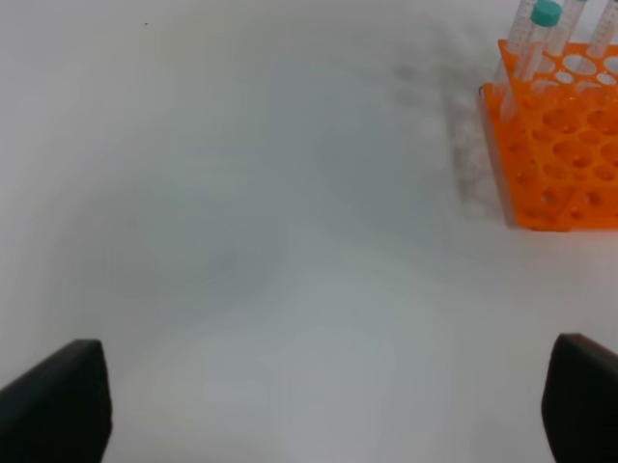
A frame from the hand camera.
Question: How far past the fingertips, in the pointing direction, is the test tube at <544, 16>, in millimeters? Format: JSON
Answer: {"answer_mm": 387}

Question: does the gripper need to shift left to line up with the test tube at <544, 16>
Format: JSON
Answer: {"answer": false}

